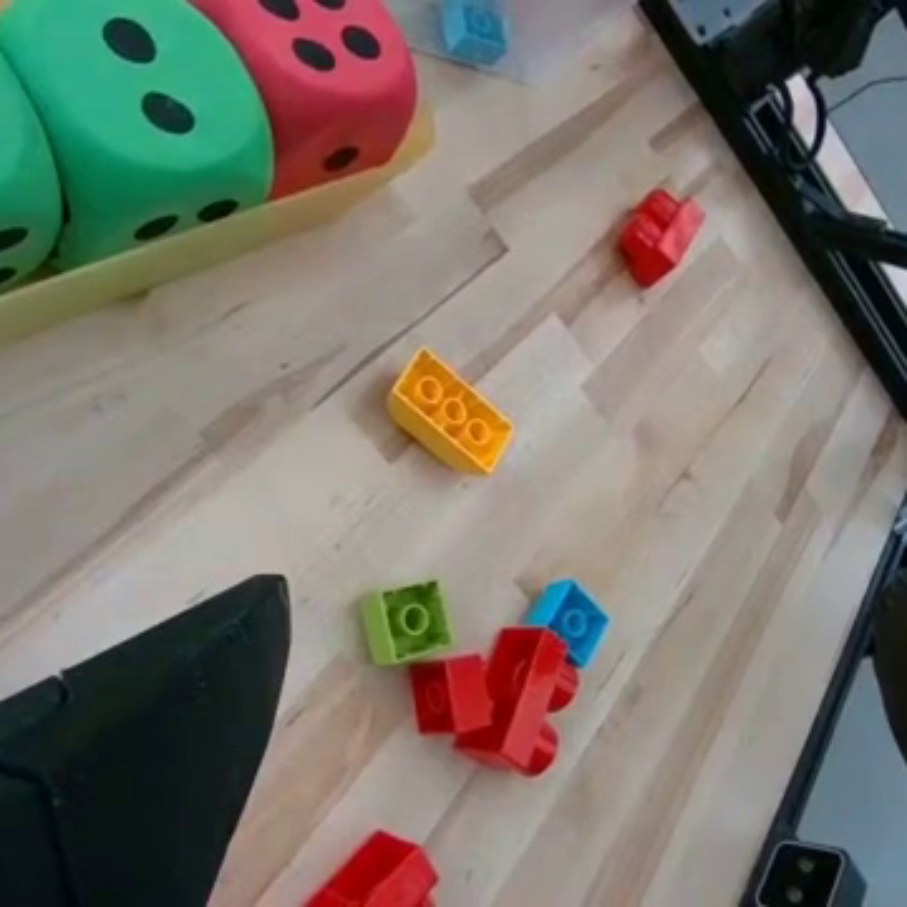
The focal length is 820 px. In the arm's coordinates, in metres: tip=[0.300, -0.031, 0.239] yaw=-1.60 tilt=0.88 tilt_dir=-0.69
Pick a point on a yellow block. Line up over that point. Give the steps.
Yellow block: at (442, 414)
Where the gripper would land: (129, 676)
Offset right in the picture: about 0.120 m
Offset up in the picture: about 0.125 m
Picture right, in the arm's axes = (cos(yaw), sin(yaw)) = (cos(-1.60), sin(-1.60)) = (-0.029, -1.000)
Picture up, in the arm's axes = (-sin(yaw), cos(yaw)) = (1.000, -0.029)
Move = offset right * picture right + offset up * picture up = 0.120 * (-0.029, -1.000) + 0.125 * (1.000, -0.029) = (0.122, -0.124) m
Target = tip + move = (0.300, -0.031) + (0.122, -0.124) = (0.422, -0.155) m
Length of the move = sqrt(0.122^2 + (-0.124)^2) = 0.174 m
Lined up before the move (within 0.02 m)? 0.174 >= 0.02, so no
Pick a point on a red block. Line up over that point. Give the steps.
Red block: at (449, 681)
Where the gripper would land: (129, 676)
Offset right in the picture: about 0.123 m
Offset up in the picture: about 0.002 m
Picture right, in the arm's axes = (cos(yaw), sin(yaw)) = (cos(-1.60), sin(-1.60)) = (-0.029, -1.000)
Picture up, in the arm's axes = (-sin(yaw), cos(yaw)) = (1.000, -0.029)
Move = offset right * picture right + offset up * picture up = 0.123 * (-0.029, -1.000) + 0.002 * (1.000, -0.029) = (-0.002, -0.123) m
Target = tip + move = (0.300, -0.031) + (-0.002, -0.123) = (0.298, -0.154) m
Length of the move = sqrt((-0.002)^2 + (-0.123)^2) = 0.123 m
Lined up before the move (within 0.02 m)? 0.123 >= 0.02, so no
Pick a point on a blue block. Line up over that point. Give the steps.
Blue block: at (565, 613)
Where the gripper would land: (129, 676)
Offset right in the picture: about 0.196 m
Offset up in the picture: about 0.037 m
Picture right, in the arm's axes = (cos(yaw), sin(yaw)) = (cos(-1.60), sin(-1.60)) = (-0.029, -1.000)
Picture up, in the arm's axes = (-sin(yaw), cos(yaw)) = (1.000, -0.029)
Move = offset right * picture right + offset up * picture up = 0.196 * (-0.029, -1.000) + 0.037 * (1.000, -0.029) = (0.031, -0.197) m
Target = tip + move = (0.300, -0.031) + (0.031, -0.197) = (0.331, -0.228) m
Length of the move = sqrt(0.031^2 + (-0.197)^2) = 0.199 m
Lined up before the move (within 0.02 m)? 0.199 >= 0.02, so no
